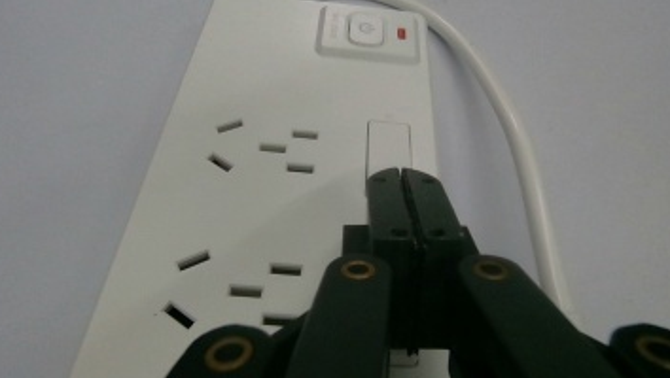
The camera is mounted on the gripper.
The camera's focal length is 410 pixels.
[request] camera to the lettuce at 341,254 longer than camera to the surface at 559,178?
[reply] Lettuce not found.
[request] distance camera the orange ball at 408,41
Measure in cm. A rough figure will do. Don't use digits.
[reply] No orange ball in view.
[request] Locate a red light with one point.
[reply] 402,34
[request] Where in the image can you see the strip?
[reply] 241,201
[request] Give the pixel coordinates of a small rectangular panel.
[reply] 390,142
